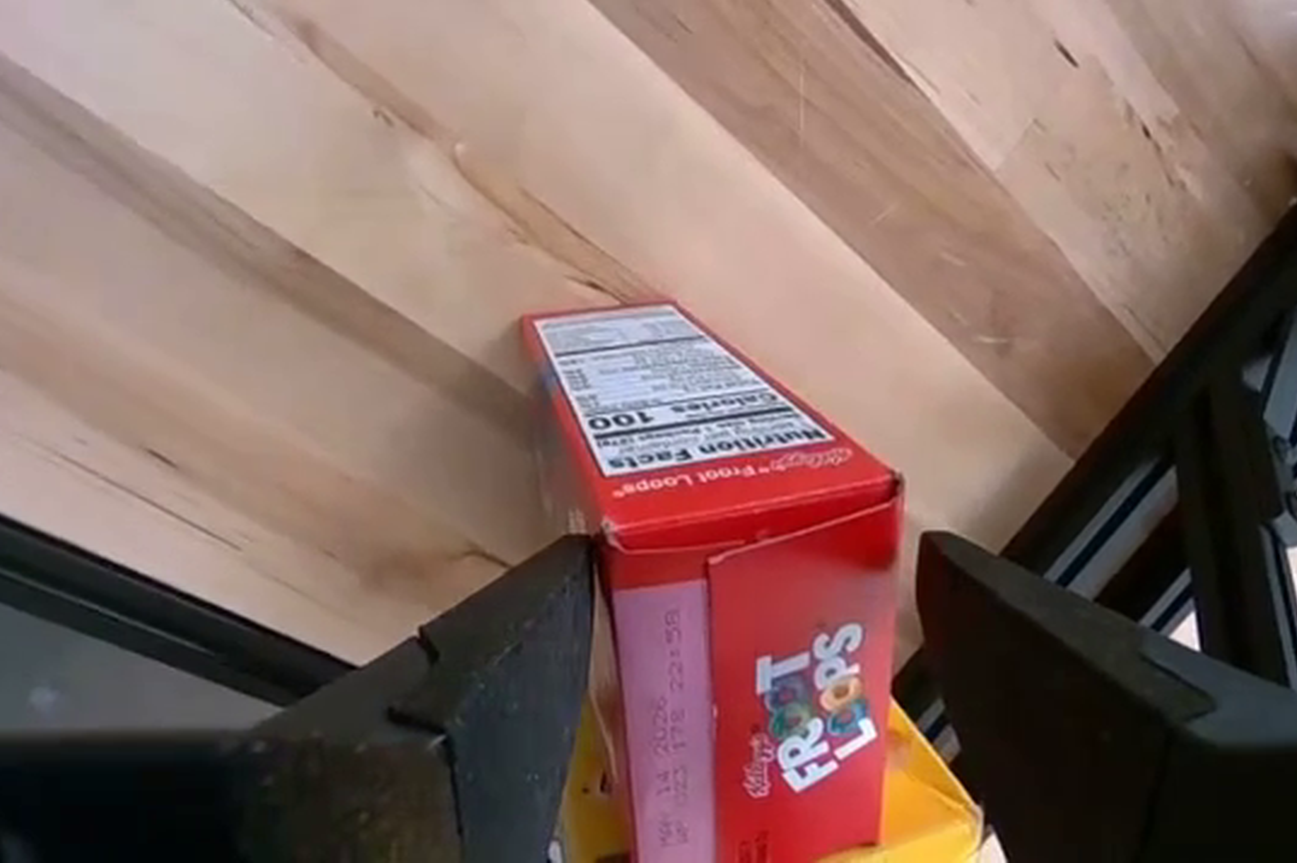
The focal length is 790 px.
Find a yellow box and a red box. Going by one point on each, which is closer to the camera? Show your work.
Yellow box: at (931, 823), depth: about 13.2 cm
Red box: at (738, 502), depth: about 10.1 cm
Comparison: 10.1 < 13.2
Closer to the camera: red box
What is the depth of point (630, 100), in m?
0.19
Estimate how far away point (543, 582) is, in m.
0.09
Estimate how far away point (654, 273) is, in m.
0.21
